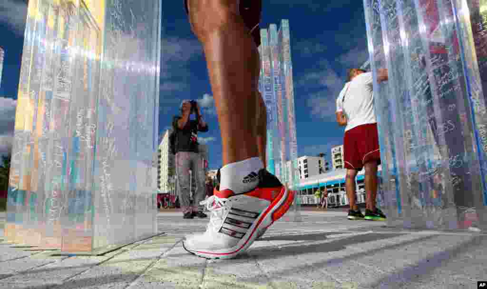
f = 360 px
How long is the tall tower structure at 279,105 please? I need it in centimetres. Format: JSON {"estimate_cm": 272.3}
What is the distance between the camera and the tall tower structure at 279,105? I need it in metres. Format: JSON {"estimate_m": 4.962}
